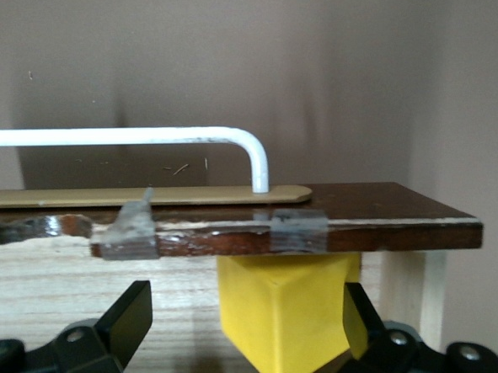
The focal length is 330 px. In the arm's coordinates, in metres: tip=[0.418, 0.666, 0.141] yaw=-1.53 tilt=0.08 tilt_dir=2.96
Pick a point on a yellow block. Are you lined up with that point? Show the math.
Yellow block: at (281, 309)
Where the gripper would land: (250, 290)
Error right in the picture ≈ 0.015 m
Error up in the picture ≈ 0.003 m
Picture right, in the arm's axes = (cos(yaw), sin(yaw)) = (cos(-1.53), sin(-1.53)) = (0.041, -0.999)
Picture up, in the arm's axes = (-sin(yaw), cos(yaw)) = (0.999, 0.041)
Move = error right × picture right + error up × picture up = 0.015 × (0.041, -0.999) + 0.003 × (0.999, 0.041) = (0.004, -0.015) m
Target = tip + move = (0.418, 0.666) + (0.004, -0.015) = (0.422, 0.651) m
Distance to move = √(0.004² + (-0.015)²) = 0.016 m
Lined up (within 0.02 m)? 0.016 < 0.02, so yes
